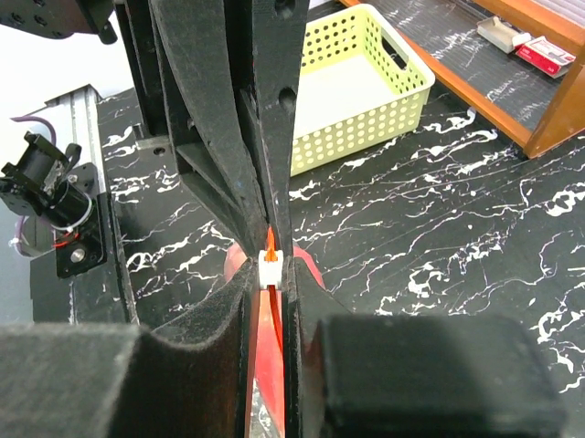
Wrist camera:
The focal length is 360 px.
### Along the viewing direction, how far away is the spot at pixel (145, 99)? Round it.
Approx. 16 cm

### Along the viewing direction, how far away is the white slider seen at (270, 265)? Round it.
Approx. 14 cm

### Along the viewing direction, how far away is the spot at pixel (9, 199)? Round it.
Approx. 43 cm

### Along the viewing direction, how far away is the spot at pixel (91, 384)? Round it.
Approx. 3 cm

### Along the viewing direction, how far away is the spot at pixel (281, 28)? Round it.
Approx. 13 cm

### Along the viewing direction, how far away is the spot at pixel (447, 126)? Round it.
Approx. 50 cm

